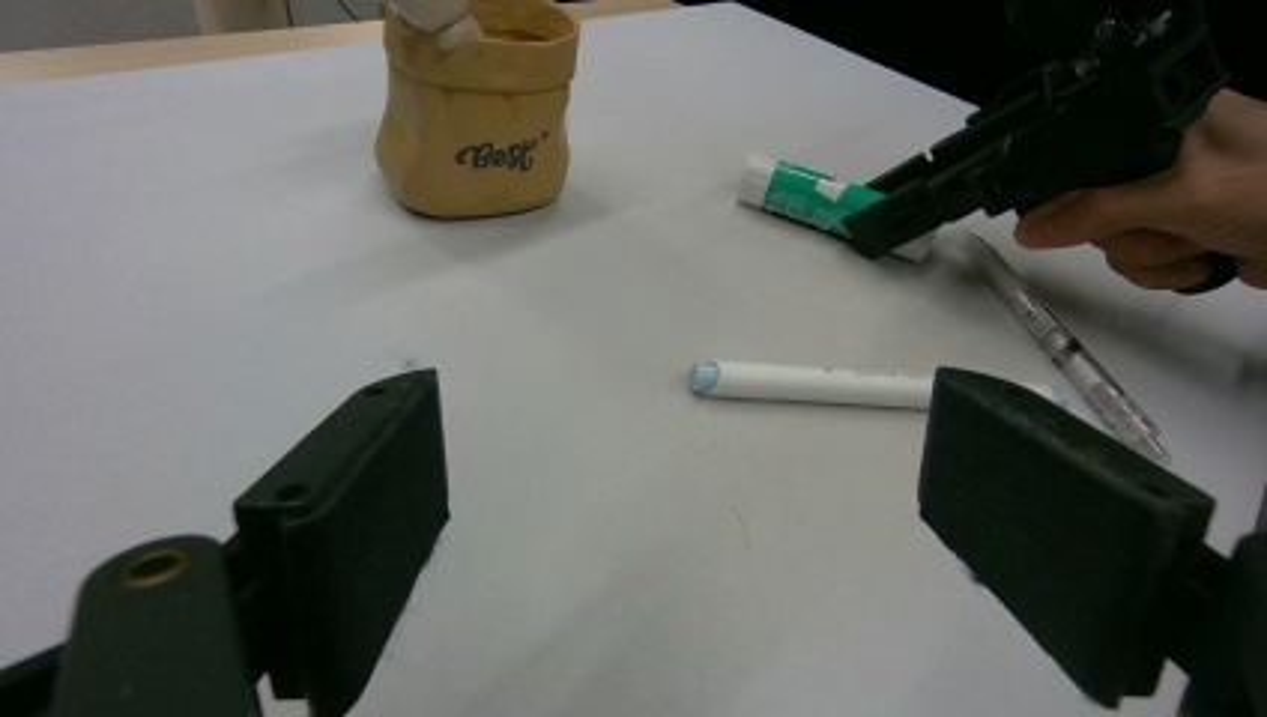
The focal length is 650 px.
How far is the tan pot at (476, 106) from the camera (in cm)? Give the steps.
Physical size: about 7.1 cm
Edges: (386, 103), (565, 114)
Size in pixels = sqrt((565 - 386)^2 + (114 - 103)^2) = 179 px
Distance from the camera = focal length * physical size / size in pixels = 650 * 7.1 / 179 = 25.8 cm
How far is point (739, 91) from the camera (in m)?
0.462
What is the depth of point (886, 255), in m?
0.322
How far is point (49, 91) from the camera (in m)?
0.309
